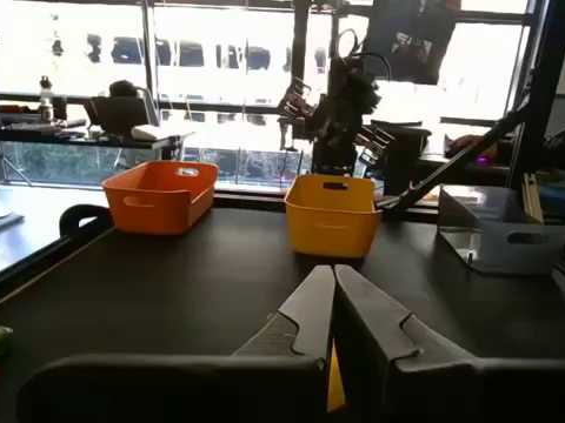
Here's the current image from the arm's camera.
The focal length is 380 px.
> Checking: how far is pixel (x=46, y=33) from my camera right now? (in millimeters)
2838 millimeters
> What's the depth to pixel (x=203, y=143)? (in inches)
118.3 inches
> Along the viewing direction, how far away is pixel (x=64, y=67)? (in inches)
114.1 inches
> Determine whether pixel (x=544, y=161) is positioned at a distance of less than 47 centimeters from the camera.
no
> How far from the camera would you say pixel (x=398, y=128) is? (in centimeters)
99.8 centimeters
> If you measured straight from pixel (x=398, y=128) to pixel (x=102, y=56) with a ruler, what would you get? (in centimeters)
265.2 centimeters
